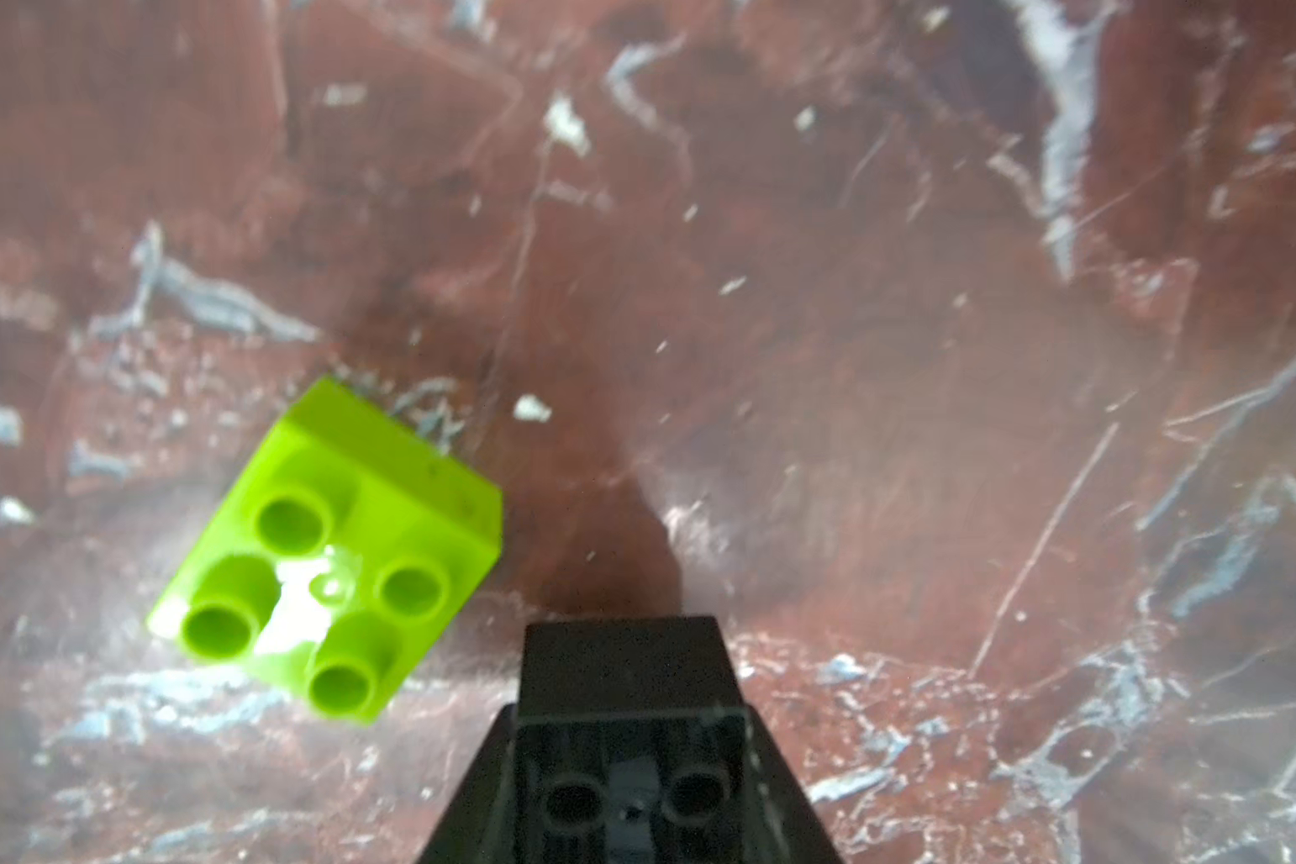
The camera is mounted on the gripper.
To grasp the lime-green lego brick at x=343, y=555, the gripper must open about 1.2 inches.
